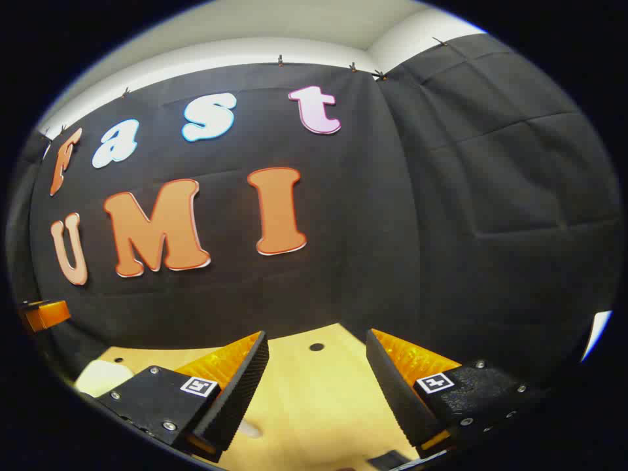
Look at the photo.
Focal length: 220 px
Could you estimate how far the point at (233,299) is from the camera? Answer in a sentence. Its depth is about 62.0 cm.
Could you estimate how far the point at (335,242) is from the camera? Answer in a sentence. Its depth is about 74.5 cm.
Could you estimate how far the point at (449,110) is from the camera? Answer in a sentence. Its depth is about 48.6 cm.
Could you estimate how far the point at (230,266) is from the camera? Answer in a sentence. Its depth is about 60.8 cm.
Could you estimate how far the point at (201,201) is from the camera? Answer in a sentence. Its depth is about 55.6 cm.
